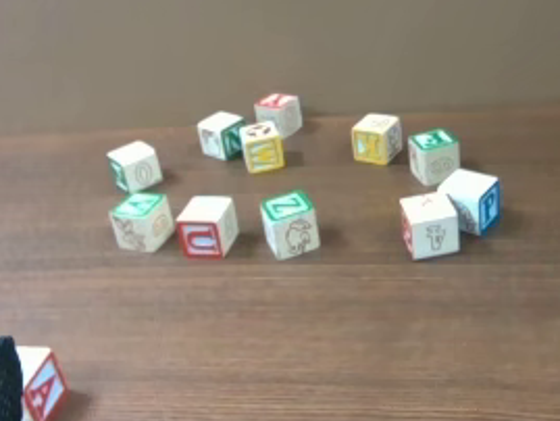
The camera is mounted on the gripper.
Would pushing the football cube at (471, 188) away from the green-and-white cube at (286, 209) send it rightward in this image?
yes
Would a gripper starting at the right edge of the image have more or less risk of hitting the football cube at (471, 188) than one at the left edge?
more
